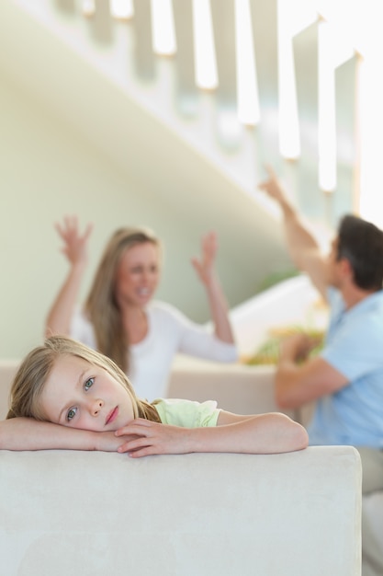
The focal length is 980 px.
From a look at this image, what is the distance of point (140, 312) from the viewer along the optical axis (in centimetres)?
335

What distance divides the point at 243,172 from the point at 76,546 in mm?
4174

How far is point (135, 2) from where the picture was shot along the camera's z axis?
520 cm

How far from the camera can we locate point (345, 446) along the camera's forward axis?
1.74 m

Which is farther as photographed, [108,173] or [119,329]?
[108,173]

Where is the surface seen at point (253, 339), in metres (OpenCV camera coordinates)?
(0.32, 0.27, 5.13)

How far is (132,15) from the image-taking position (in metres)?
5.20

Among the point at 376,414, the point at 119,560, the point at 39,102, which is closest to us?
the point at 119,560

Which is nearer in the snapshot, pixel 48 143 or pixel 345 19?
pixel 345 19

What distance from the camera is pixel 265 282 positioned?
7.21 meters

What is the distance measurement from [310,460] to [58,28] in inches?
146

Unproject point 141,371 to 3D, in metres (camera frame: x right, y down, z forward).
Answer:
(-0.16, 0.27, 3.19)

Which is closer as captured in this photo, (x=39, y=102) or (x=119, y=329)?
(x=119, y=329)

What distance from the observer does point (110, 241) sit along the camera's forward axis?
3.34 m

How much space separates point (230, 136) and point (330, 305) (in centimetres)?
243

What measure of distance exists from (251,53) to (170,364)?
8.93ft

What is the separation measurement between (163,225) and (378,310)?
4.32m

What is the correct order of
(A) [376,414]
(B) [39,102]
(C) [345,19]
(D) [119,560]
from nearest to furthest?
(D) [119,560] → (A) [376,414] → (C) [345,19] → (B) [39,102]

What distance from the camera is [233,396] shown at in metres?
3.32

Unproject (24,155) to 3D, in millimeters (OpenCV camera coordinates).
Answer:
(-1048, -826, 6152)

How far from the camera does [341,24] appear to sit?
511 cm

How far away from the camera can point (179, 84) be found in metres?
5.36

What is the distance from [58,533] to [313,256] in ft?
6.63
